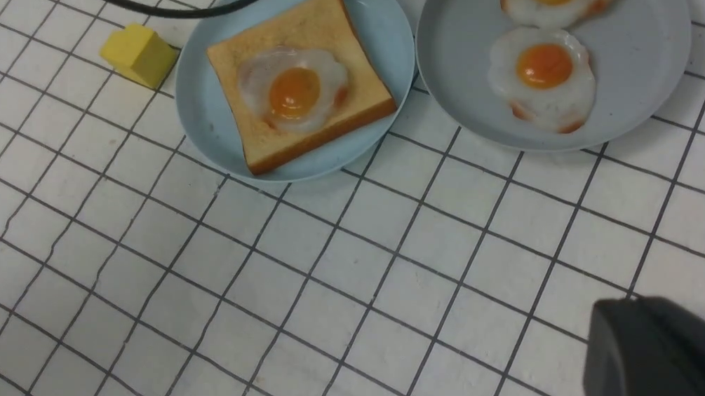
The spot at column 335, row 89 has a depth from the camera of 457 mm.
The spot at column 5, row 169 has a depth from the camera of 538 mm.
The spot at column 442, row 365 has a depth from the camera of 401 mm.
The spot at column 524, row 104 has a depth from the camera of 443 mm.
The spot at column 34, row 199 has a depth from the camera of 520 mm.
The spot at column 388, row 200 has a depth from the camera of 449 mm.
